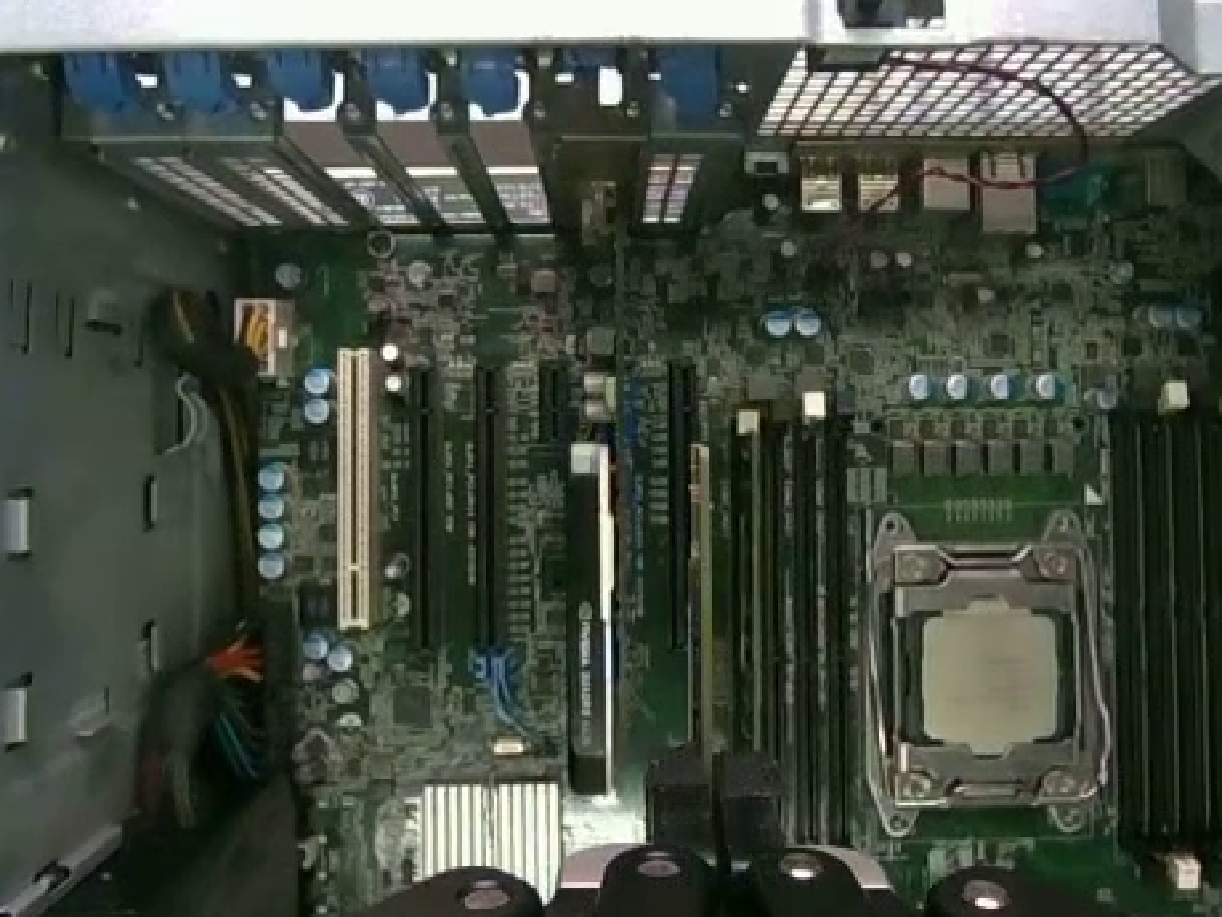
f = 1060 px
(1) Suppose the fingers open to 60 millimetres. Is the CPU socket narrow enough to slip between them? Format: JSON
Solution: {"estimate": false}
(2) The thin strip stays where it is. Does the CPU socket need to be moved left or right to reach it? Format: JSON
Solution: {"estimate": "left"}
